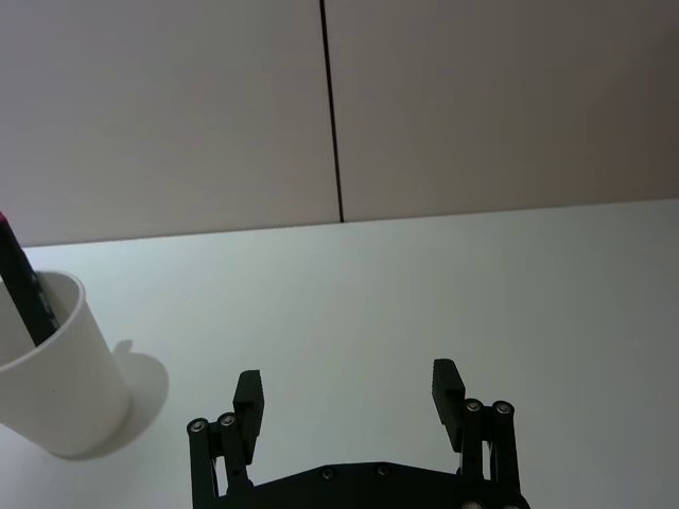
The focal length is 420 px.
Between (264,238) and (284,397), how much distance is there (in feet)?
0.694

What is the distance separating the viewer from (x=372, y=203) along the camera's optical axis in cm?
47.6

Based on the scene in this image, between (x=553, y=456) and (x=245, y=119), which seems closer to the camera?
(x=553, y=456)

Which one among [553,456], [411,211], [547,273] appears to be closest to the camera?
[553,456]

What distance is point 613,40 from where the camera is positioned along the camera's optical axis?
0.377 meters

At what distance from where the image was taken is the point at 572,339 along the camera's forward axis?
343 millimetres

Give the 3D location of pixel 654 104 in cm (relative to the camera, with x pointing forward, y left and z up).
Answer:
(41.4, -31.4, 14.9)

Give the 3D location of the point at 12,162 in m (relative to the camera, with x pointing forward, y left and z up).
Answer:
(0.424, 0.335, 0.093)

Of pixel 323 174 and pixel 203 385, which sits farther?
pixel 323 174

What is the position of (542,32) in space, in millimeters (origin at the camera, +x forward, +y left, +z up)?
(372, -182, 199)

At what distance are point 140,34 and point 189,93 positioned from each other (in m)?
0.060

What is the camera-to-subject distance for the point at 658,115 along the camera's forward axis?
421 mm

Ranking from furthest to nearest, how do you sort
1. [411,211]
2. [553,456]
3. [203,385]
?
[411,211], [203,385], [553,456]

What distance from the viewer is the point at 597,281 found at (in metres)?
0.393

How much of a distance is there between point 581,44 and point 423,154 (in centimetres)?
17.0

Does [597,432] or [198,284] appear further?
[198,284]

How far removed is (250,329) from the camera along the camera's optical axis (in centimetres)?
37.3

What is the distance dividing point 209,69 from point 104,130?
4.98 inches

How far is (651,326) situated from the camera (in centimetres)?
35.1

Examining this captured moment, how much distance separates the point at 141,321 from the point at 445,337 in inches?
10.87

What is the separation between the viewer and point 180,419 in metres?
0.307

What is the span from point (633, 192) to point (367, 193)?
309 millimetres

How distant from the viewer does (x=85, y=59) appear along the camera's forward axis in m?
0.370
